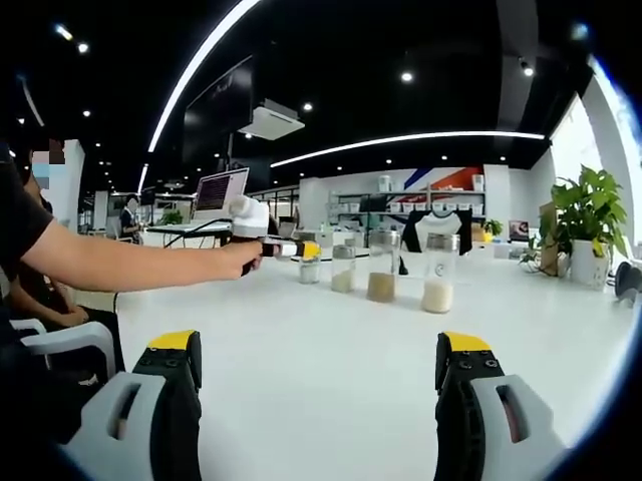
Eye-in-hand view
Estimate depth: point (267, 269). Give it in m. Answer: Point (267, 269) sits 0.598 m from the camera.
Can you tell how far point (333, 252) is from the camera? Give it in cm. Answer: Point (333, 252) lies at roughly 40.5 cm from the camera.
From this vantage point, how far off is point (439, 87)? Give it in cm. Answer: Seen from the camera, point (439, 87) lies at a depth of 208.6 cm.
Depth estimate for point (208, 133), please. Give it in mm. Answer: Point (208, 133) appears at a camera distance of 765 mm.
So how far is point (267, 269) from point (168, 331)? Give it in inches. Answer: The vector from point (267, 269) to point (168, 331) has a length of 16.1 in.
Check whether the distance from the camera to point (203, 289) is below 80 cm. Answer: yes
